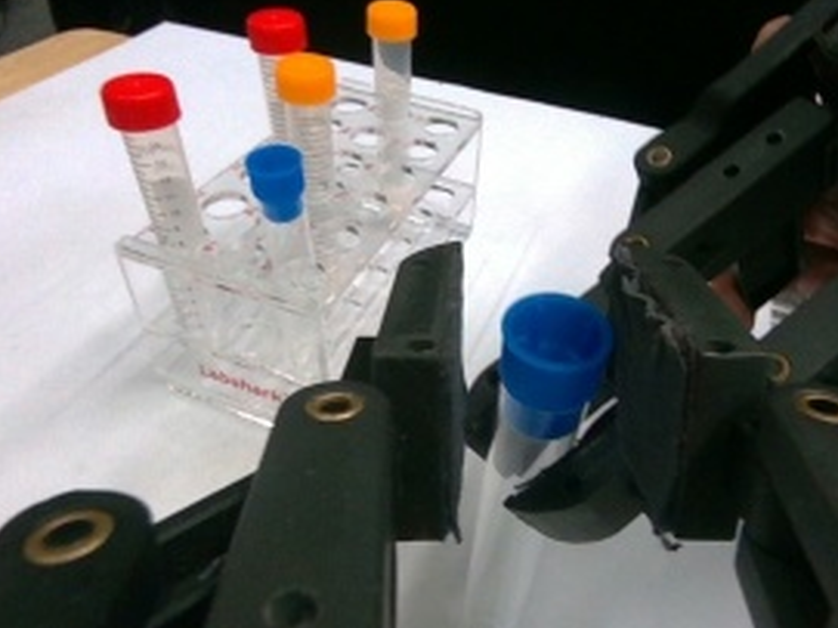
If you set aside whichever of the blue-capped tube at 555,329 and the orange cap at 304,69 is farther from the camera, is the blue-capped tube what remains? Answer: yes
Using column numbers that increase to the right, is the column of the orange cap at 304,69 the bigger number compared with the blue-capped tube? Answer: no
Which one, the blue-capped tube or the orange cap at 304,69, is not the leftmost of the two? Answer: the blue-capped tube
If you read the image row by row starting at the bottom edge, which of the blue-capped tube or the orange cap at 304,69 comes up first? Answer: the blue-capped tube
Would the camera flash's light be weaker by the time it reached the blue-capped tube than at the orange cap at 304,69? Answer: no
